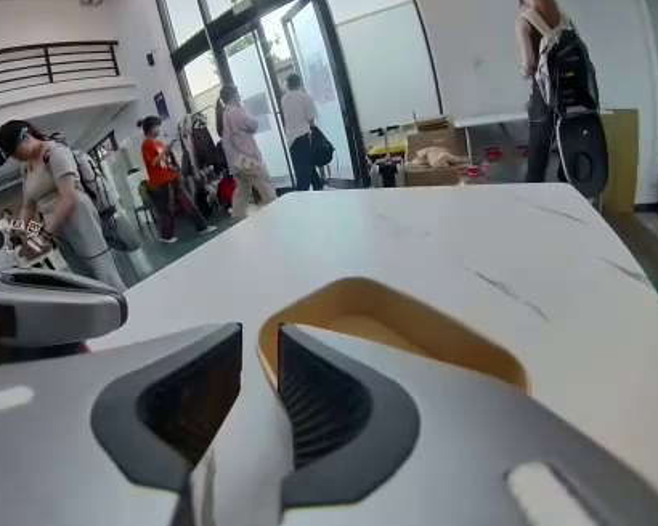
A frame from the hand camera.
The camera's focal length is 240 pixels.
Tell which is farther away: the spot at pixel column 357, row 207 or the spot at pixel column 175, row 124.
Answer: spot at pixel column 175, row 124
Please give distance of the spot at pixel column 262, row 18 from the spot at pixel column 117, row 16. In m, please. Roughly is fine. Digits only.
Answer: 3.0
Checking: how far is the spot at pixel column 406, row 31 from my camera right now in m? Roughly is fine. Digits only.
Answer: 1.7
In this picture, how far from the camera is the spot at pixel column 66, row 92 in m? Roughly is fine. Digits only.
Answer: 1.6
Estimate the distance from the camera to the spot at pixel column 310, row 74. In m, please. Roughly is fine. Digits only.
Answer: 2.2
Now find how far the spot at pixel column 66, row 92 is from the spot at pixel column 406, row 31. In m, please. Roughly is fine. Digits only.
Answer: 4.5
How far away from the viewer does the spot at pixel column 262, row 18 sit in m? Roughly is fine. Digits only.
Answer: 1.9
